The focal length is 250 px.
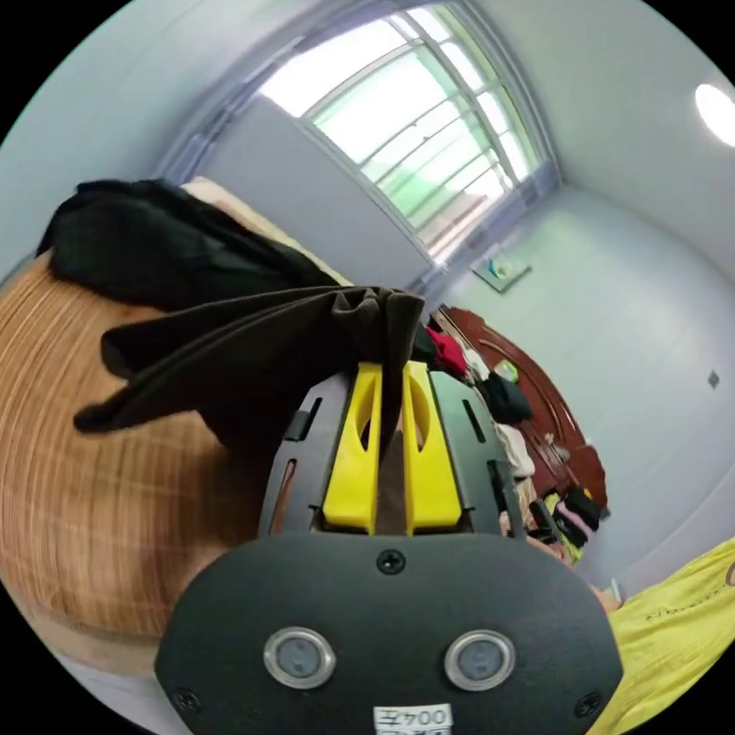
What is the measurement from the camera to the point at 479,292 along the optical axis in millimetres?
2984

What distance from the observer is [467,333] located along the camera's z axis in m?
2.806

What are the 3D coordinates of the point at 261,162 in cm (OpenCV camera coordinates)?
(-102.3, -187.5, 172.5)

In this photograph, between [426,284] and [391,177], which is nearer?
[391,177]

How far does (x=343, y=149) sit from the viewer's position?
1.907 m

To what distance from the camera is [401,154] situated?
211.4 centimetres

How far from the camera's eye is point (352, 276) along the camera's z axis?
2813 millimetres

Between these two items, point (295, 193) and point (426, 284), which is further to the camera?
point (426, 284)

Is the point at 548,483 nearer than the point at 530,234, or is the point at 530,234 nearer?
the point at 548,483

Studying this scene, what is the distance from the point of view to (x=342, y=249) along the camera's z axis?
259.8 centimetres

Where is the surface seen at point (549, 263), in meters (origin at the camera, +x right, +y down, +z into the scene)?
(2.226, -1.306, 2.423)

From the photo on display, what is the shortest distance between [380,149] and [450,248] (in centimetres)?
158.9

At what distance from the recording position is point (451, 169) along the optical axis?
7.804 ft

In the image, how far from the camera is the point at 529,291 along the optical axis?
8.262ft

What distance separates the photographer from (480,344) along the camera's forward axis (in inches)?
103.86

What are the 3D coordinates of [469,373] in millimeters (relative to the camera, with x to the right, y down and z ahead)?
(804, 46, 1875)

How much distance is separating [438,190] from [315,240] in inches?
65.27

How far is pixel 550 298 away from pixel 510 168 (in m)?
1.884

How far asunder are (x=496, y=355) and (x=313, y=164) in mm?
2702

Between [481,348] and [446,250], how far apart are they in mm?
1466

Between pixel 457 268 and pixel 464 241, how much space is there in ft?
1.331
